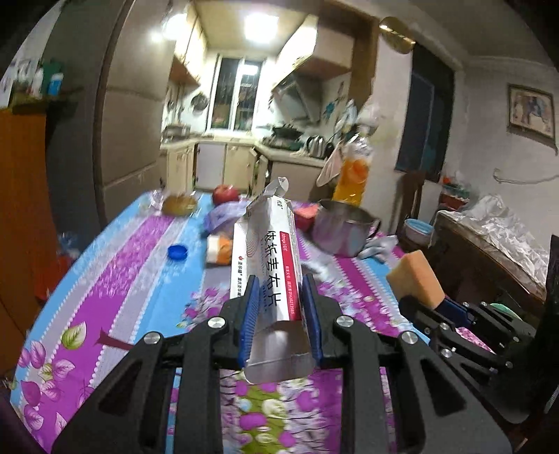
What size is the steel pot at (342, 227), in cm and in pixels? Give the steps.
Real size: about 12.8 cm
Edge pixels: (315, 220), (368, 238)
Size in pixels = sqrt((368 - 315)^2 + (238 - 220)^2) = 56 px
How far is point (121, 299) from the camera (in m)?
0.238
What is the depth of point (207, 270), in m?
0.345
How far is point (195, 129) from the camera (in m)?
2.962
